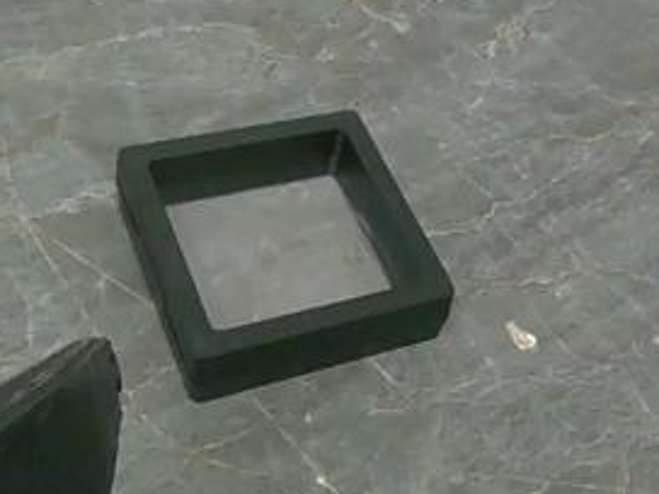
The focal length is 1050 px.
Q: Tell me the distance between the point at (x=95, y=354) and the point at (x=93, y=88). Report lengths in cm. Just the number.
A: 19.1
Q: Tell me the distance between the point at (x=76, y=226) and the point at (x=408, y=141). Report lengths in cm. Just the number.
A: 10.3
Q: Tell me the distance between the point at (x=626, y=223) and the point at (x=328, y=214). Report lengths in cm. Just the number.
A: 9.3
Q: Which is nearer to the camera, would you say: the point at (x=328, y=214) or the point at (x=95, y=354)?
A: point at (x=95, y=354)
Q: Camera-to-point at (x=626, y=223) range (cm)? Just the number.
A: 31.6
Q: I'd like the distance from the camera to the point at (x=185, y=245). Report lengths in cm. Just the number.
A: 28.5
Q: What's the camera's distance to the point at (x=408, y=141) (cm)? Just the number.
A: 32.5
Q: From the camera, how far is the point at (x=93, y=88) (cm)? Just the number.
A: 32.0
